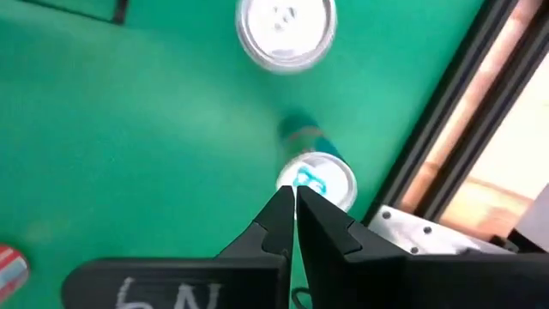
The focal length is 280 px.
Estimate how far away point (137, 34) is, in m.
0.28
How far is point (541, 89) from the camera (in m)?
0.28
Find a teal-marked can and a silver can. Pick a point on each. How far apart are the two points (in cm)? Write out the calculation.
Teal-marked can: at (315, 168), depth ≈ 18.3 cm
Silver can: at (285, 27), depth ≈ 16.6 cm
Offset in the image plane ≈ 8.8 cm
Depth offset = 18.3 - 16.6 = 1.7 cm
Distance = sqrt(offset in the image plane^2 + depth offset^2) = sqrt(8.8^2 + 1.7^2) = 9.0 cm
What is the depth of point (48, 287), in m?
0.38
